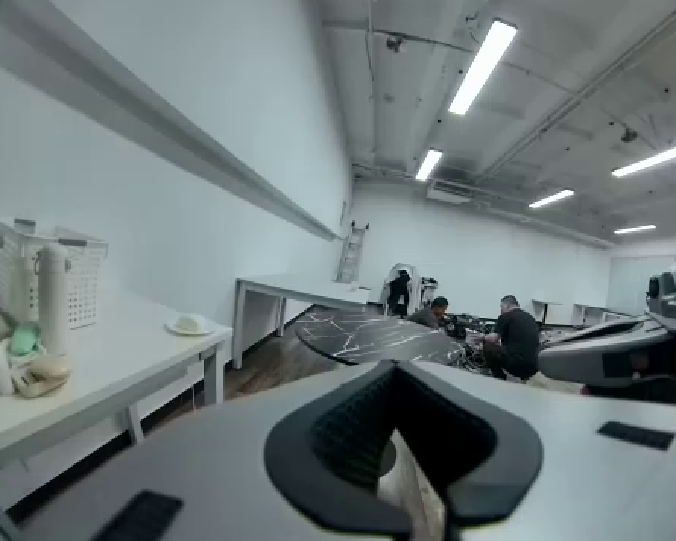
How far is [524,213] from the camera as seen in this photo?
4.312 meters

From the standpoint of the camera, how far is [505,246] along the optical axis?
4797 mm

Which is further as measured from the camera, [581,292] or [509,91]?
[581,292]

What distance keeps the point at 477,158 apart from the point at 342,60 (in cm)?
318.0

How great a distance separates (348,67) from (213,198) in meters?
2.175

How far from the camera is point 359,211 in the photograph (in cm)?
551.0

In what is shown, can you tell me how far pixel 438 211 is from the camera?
5.159 meters

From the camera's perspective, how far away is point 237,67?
0.925 meters

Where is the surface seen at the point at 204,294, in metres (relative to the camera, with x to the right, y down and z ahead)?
(-0.854, 0.155, 1.429)

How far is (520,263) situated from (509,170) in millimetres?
2508

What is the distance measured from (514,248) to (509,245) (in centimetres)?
15.8

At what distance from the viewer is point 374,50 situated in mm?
1879

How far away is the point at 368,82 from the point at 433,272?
4.256 metres

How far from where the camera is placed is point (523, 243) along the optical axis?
15.351 ft

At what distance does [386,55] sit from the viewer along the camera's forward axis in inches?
74.79

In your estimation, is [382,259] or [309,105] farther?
[382,259]

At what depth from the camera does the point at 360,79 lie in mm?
2246

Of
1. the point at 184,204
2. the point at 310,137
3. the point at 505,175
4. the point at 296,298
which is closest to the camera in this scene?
the point at 184,204

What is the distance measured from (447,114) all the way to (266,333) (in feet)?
12.382

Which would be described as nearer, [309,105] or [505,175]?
[309,105]

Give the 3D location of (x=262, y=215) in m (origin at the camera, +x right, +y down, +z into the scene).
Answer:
(-0.664, -0.466, 1.965)

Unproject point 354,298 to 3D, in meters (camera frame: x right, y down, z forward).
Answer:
(0.126, 0.222, 1.805)

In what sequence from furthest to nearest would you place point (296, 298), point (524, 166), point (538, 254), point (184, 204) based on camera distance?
point (538, 254), point (524, 166), point (296, 298), point (184, 204)
